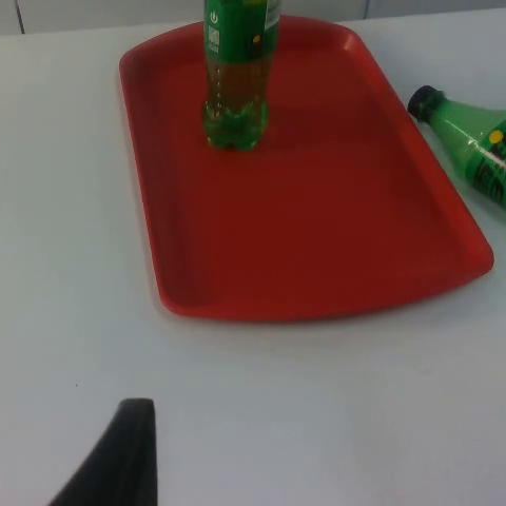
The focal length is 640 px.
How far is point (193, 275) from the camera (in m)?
0.50
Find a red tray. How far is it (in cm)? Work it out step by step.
Position in the image: (341, 218)
Opposite edges: (142, 192), (425, 142)
Span in the image = √((425 − 142)² + (192 − 142)²) = 287 px
True span ≈ 25.7 cm
Distance = focal length × true span ÷ span in the image = 640 × 25.7 ÷ 287 = 57.3 cm
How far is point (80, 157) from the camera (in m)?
0.59
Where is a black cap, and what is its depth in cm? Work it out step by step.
Position in the image: (427, 97)
Opposite edges: (414, 94), (435, 109)
Span in the image = √((435 − 414)² + (109 − 94)²) = 26 px
True span ≈ 2.4 cm
Distance = focal length × true span ÷ span in the image = 640 × 2.4 ÷ 26 = 59.1 cm
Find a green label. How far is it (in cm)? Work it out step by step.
Position in the image: (239, 26)
Opposite edges: (205, 31), (277, 31)
Span in the image = 277 − 205 = 72 px
True span ≈ 5.6 cm
Distance = focal length × true span ÷ span in the image = 640 × 5.6 ÷ 72 = 49.8 cm
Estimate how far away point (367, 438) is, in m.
0.41
